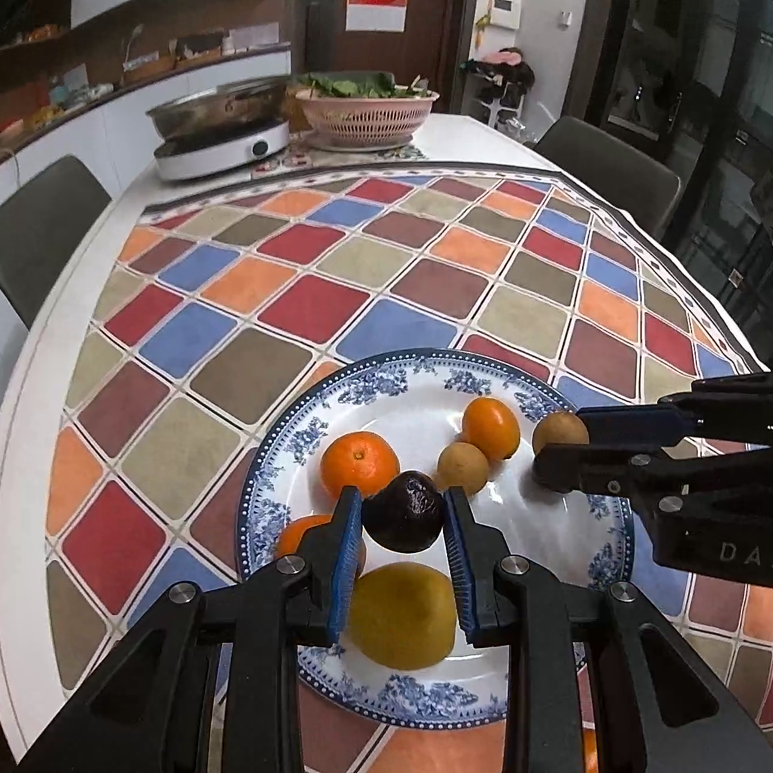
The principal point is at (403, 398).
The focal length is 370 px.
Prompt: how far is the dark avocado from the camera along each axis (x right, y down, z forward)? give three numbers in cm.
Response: [0.1, 3.4, 10.8]

